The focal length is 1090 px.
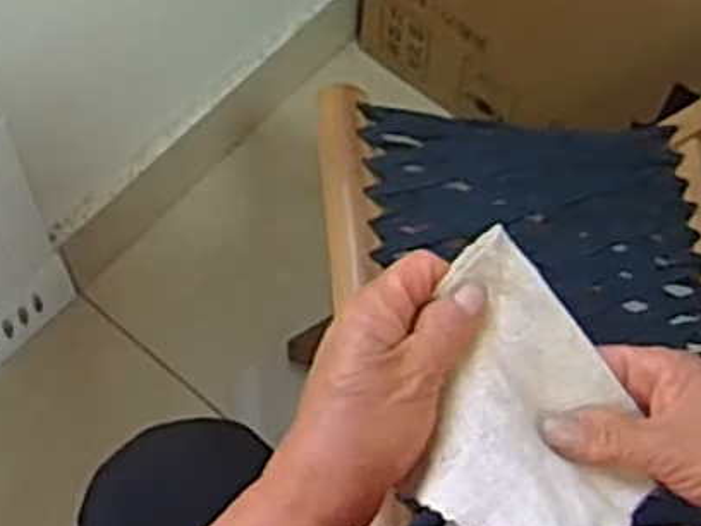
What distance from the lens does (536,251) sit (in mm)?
767

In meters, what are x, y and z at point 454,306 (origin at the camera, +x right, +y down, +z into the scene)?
(0.044, 0.019, 0.466)

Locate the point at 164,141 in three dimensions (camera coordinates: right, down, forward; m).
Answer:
(-0.190, -0.121, 1.122)

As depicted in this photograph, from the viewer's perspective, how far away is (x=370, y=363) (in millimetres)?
443

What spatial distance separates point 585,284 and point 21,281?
468mm

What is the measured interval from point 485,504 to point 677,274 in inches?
15.46

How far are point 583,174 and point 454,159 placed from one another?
0.298 ft

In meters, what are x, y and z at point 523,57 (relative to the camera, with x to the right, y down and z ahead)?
(0.173, -0.204, 1.121)

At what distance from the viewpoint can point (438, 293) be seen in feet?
1.565

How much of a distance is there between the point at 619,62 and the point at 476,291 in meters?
0.626

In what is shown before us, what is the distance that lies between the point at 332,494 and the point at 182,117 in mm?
757

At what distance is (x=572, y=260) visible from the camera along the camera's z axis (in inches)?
29.92

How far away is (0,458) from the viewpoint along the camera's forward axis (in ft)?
3.566

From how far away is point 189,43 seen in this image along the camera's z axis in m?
1.094

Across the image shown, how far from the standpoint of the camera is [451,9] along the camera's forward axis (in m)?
1.151

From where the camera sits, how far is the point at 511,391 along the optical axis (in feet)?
1.514

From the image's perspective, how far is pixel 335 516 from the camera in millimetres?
434
